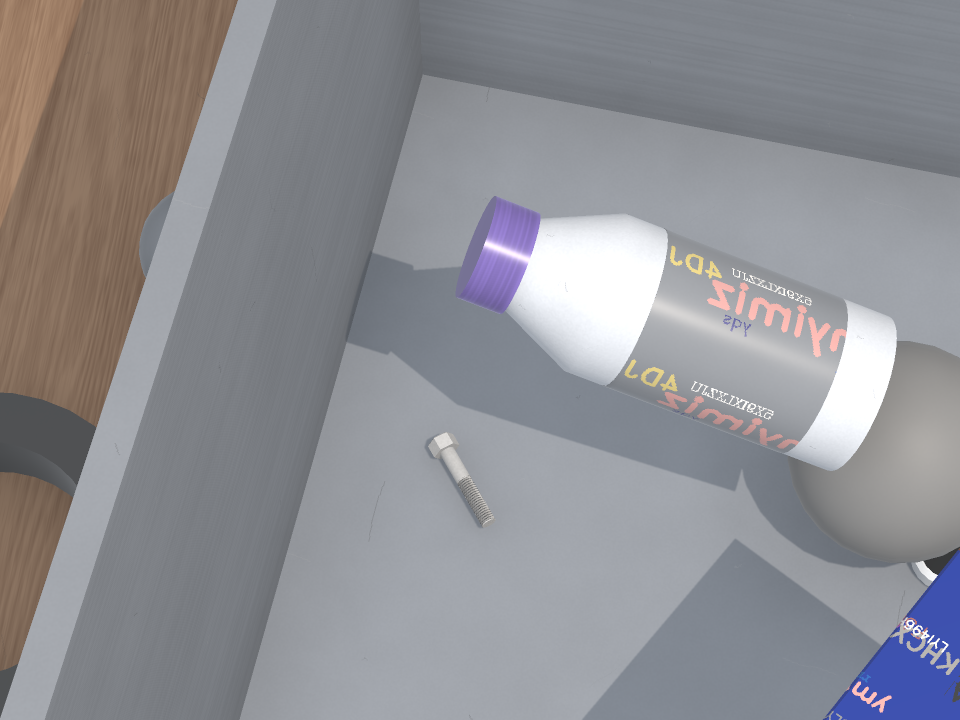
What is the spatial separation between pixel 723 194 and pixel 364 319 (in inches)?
5.05

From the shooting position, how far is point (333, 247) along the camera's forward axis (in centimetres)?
68.3

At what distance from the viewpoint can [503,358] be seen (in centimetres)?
74.0

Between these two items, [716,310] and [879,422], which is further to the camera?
[879,422]

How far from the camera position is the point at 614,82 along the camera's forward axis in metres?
0.764

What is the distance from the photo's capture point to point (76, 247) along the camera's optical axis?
29.98 inches

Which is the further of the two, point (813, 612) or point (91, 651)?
point (813, 612)

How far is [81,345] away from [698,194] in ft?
0.692

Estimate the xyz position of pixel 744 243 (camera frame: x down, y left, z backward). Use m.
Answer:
(-0.039, -0.088, -0.758)

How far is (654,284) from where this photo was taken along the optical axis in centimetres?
61.3

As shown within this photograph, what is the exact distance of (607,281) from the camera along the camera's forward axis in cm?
61.1

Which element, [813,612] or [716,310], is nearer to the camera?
[716,310]

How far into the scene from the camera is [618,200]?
2.510ft

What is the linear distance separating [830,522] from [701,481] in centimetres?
5.9

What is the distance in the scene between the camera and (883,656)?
515mm

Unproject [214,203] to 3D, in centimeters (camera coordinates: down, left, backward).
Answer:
(-3.6, 6.0, -51.9)

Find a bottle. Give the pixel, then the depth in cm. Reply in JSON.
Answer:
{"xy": [687, 327], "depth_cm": 61.3}

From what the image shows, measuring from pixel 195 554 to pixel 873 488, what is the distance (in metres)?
0.202
